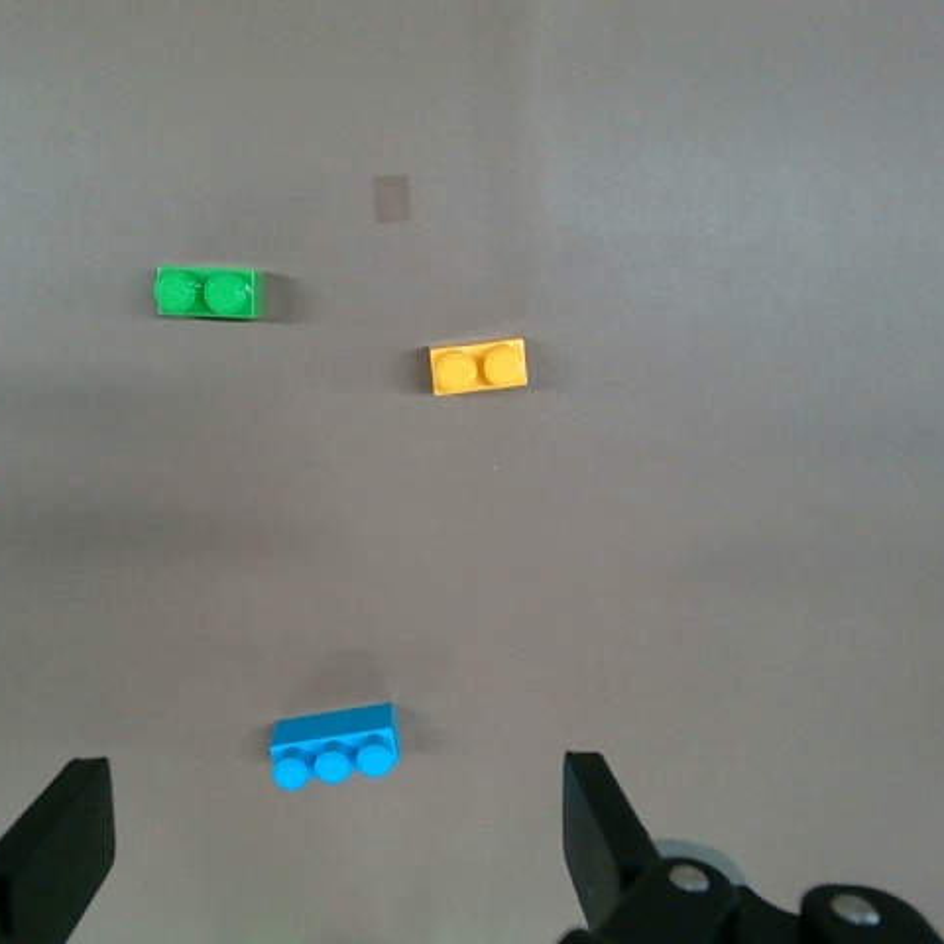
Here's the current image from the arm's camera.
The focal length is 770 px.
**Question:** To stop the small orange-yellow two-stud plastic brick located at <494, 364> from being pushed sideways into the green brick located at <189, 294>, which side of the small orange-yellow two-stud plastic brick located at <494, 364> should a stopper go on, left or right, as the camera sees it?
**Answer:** Left

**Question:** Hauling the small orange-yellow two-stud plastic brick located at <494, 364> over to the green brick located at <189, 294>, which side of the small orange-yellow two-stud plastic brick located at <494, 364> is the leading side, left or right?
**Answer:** Left

